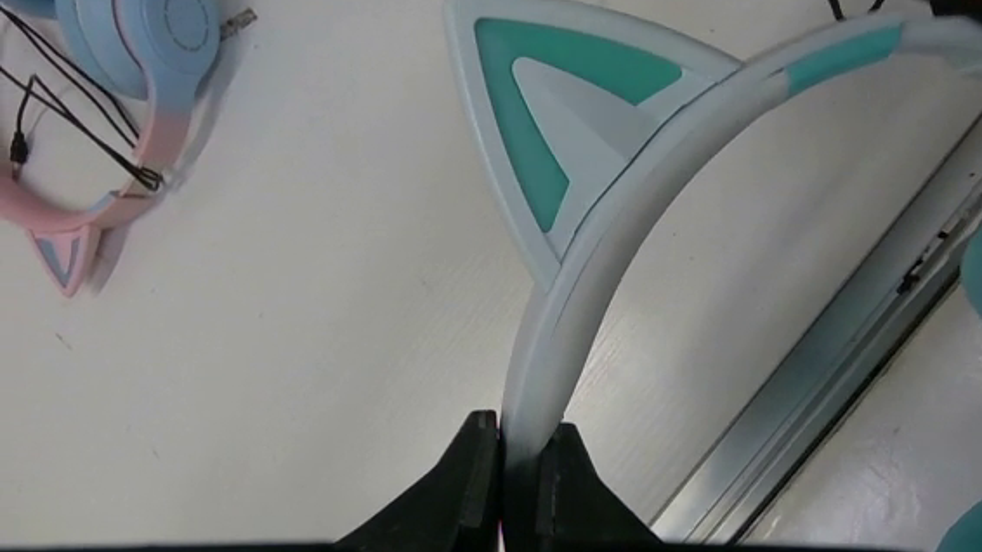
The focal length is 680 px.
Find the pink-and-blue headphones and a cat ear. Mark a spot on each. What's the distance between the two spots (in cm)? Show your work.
Pink-and-blue headphones: pixel (136, 14), depth ≈ 35.6 cm
Cat ear: pixel (568, 84), depth ≈ 11.3 cm
Difference in the image plane ≈ 26.1 cm
Depth difference = 35.6 − 11.3 = 24.3 cm
Straight-line distance = √(difference in the image plane² + depth difference²) = √(26.1² + 24.3²) = 35.7 cm
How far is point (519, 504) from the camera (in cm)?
11.5
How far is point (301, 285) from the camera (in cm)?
41.5
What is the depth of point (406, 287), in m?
0.40
